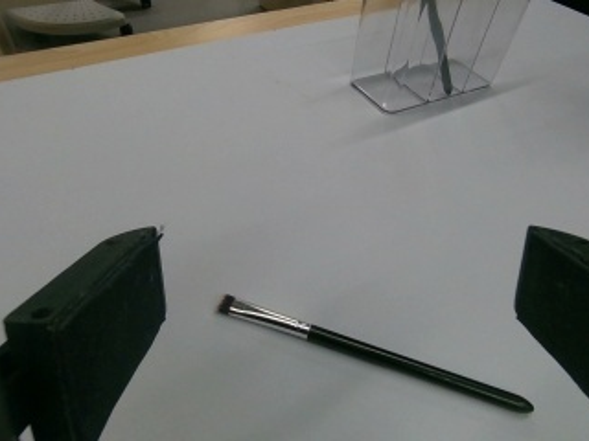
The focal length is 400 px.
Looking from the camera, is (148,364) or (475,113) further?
(475,113)

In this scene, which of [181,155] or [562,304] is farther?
[181,155]

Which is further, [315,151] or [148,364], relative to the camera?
[315,151]

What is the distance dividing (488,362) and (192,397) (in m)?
0.137

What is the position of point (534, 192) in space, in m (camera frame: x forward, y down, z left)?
(0.272, -0.020, -0.166)

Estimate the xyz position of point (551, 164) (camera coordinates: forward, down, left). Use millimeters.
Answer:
(294, -42, -191)

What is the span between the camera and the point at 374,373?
0.593 ft

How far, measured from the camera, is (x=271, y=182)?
26.3 centimetres

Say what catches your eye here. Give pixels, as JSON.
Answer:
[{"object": "silver band", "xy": [275, 318]}]

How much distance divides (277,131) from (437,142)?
4.84 inches

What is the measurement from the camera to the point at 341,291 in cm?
21.0

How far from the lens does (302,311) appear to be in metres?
0.200

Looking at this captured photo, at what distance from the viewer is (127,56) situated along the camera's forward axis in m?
0.406

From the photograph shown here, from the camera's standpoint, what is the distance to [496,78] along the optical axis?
380 mm

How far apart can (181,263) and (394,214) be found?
0.132 meters

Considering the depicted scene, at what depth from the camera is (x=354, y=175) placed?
273 millimetres

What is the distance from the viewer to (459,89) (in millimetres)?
345

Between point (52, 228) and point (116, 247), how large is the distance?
176 mm
